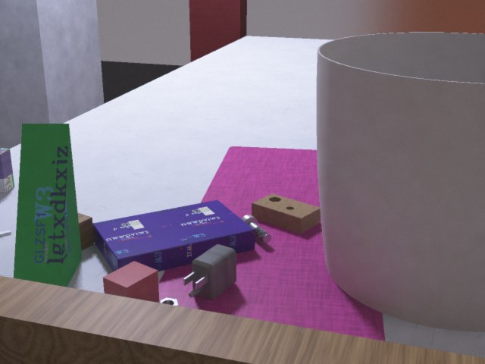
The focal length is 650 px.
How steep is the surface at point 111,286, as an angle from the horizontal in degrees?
89°
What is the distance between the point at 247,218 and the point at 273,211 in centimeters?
3.8 cm
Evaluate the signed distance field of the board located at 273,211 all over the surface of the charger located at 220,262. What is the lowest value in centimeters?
12.8 cm
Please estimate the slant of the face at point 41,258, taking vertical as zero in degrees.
29°
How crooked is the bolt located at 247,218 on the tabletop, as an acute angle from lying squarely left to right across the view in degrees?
62°
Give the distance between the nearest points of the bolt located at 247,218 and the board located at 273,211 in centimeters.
2.3 cm
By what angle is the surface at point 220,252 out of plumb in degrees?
88°
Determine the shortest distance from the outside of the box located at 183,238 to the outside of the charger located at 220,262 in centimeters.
3.5 cm
